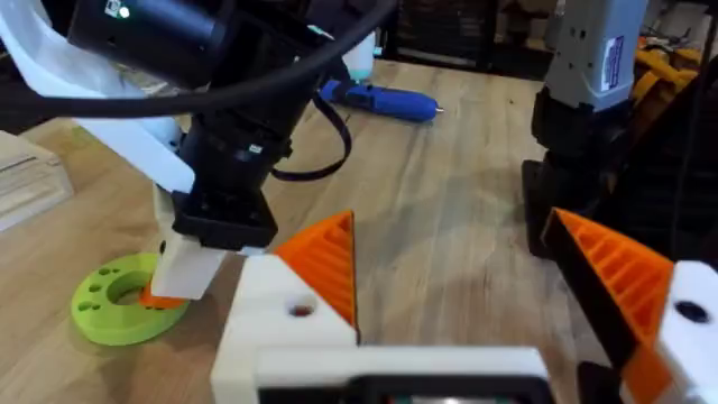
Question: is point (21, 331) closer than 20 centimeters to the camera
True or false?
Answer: False

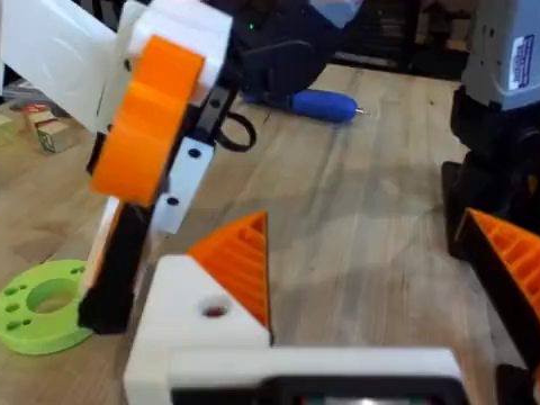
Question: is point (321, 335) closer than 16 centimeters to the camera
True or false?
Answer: False

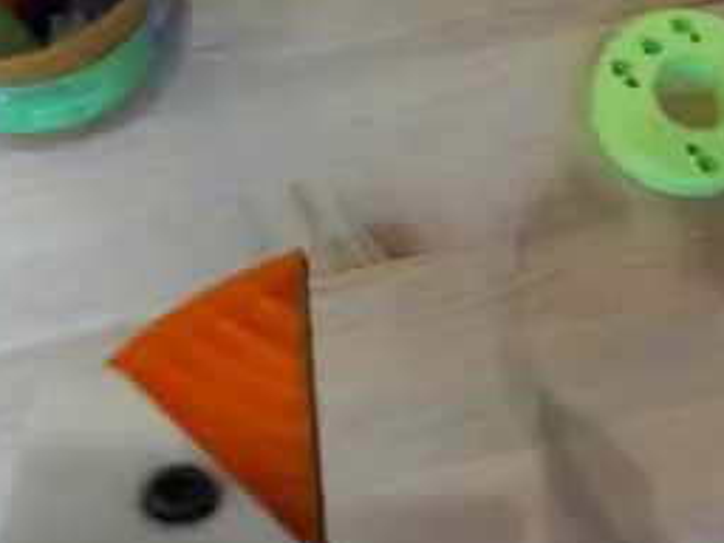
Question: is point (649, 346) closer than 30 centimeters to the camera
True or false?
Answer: False

